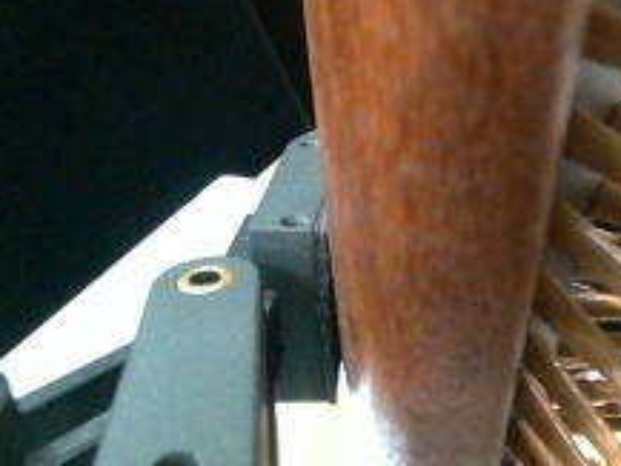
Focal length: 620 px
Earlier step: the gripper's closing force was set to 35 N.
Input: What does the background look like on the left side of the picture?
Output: It is mostly very dark, with a bright white surface below the dark area.
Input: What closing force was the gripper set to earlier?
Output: 35 N
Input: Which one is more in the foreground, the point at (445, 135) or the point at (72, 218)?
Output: point at (445, 135)
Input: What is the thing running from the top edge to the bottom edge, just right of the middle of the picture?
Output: A smooth, reddish-brown wooden piece
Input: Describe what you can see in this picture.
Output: A smooth reddish-brown wooden piece stands close to the camera, with dark grey gripper parts beside it on the left. Behind them is a bright white surface against a very dark area. On the right are slanted brown strips that look like a rack or woven material.
